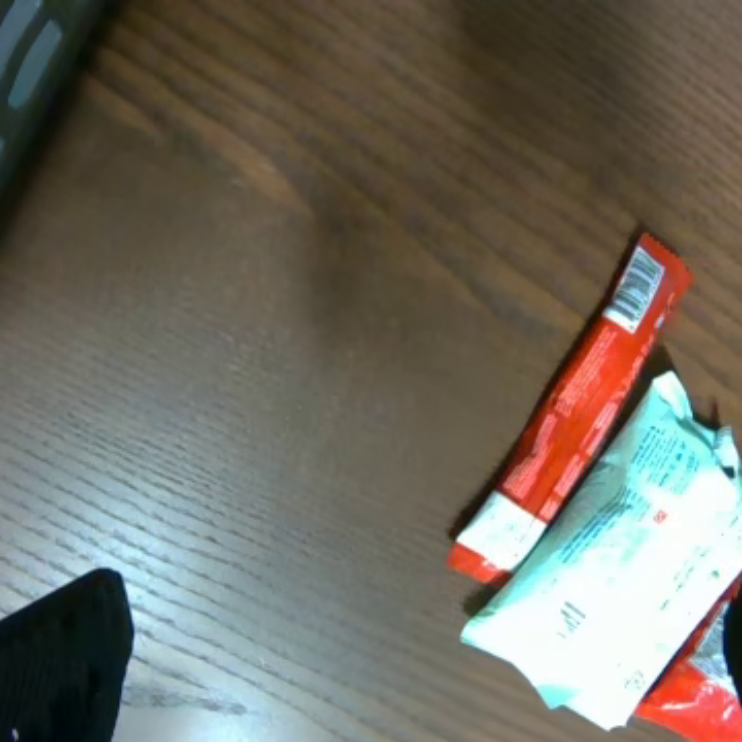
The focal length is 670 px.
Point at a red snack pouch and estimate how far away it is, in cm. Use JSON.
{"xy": [571, 423], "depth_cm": 26.8}
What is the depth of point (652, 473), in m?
0.258
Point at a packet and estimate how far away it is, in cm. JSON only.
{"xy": [594, 615], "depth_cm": 25.9}
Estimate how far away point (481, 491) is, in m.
0.272
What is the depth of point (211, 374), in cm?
25.1
